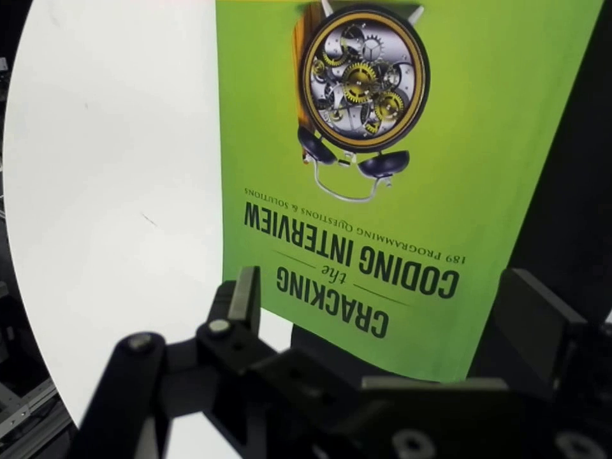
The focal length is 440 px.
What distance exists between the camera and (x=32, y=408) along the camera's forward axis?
1.827 meters

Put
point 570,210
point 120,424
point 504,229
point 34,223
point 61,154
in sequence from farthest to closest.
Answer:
point 34,223 → point 61,154 → point 570,210 → point 504,229 → point 120,424

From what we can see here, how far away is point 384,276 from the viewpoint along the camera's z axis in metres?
0.242

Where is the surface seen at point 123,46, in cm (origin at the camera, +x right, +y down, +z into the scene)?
(-14.2, -14.2, 33.5)

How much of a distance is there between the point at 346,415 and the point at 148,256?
384 mm

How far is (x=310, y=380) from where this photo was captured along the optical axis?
89 mm

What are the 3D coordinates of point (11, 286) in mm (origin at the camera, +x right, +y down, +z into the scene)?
(-1601, 310, 2314)

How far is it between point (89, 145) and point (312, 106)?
27.0 centimetres

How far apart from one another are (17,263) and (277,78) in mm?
522

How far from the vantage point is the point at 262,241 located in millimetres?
283

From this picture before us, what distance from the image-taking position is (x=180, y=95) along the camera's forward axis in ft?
1.076

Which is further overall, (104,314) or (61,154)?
(104,314)

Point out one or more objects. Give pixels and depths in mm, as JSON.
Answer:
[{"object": "white bench", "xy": [111, 192], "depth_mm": 413}, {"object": "black mat", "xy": [584, 159], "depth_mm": 222}, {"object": "thick green book", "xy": [399, 172], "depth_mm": 216}]

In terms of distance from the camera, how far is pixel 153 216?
15.71 inches

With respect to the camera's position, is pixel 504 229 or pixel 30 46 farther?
pixel 30 46

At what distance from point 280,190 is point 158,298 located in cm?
25.2

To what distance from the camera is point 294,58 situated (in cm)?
22.2

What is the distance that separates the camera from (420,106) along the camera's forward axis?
20.0 centimetres
